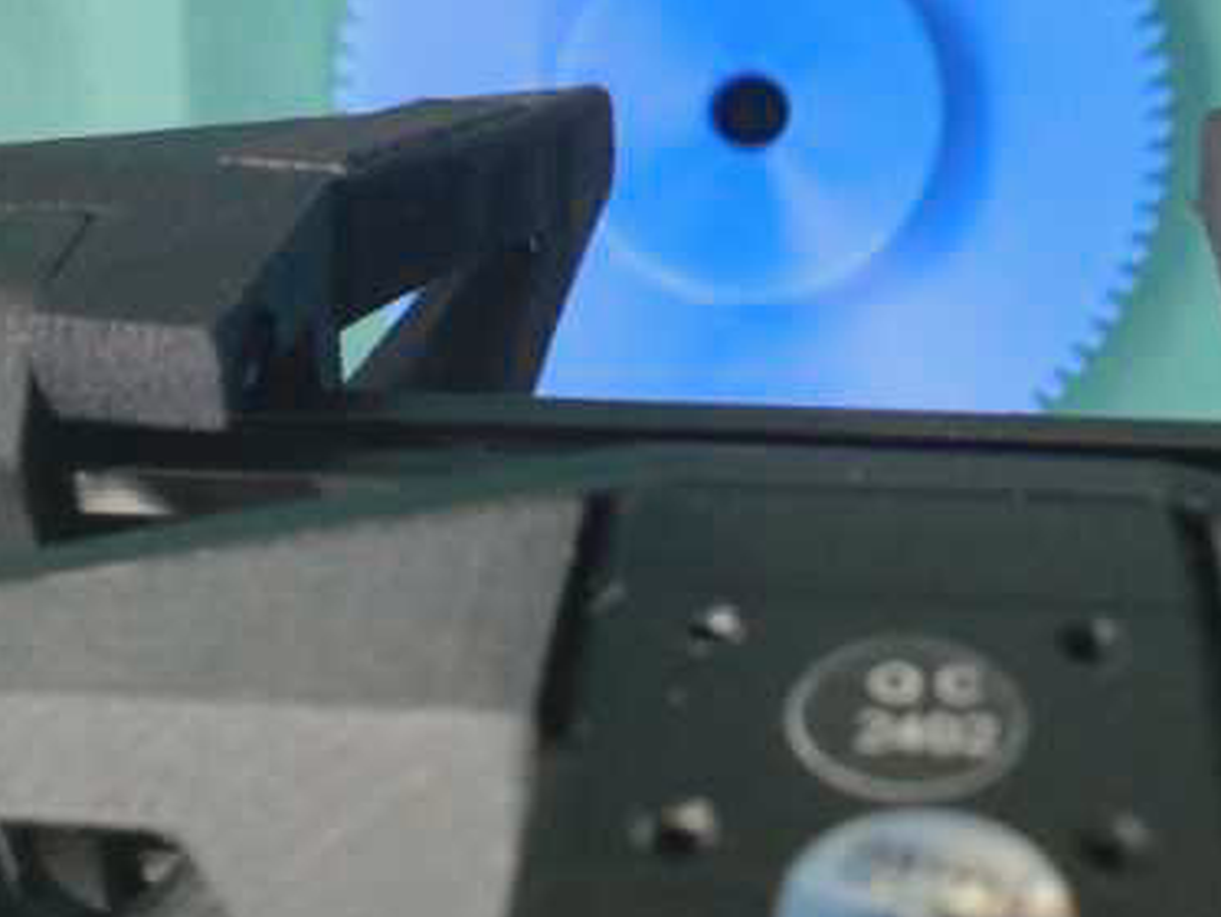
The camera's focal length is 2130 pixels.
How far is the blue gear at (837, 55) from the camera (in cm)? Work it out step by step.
True size ~ 11.3 cm
Edges: (342, 38), (1163, 67)
Size in pixels = sqrt((1163 - 342)**2 + (67 - 38)**2) = 822 px
Distance from the camera = focal length * true size / size in pixels = 2130 * 11.3 / 822 = 29.3 cm
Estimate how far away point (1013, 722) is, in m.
0.09
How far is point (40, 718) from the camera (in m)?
0.09
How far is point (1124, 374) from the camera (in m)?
0.30
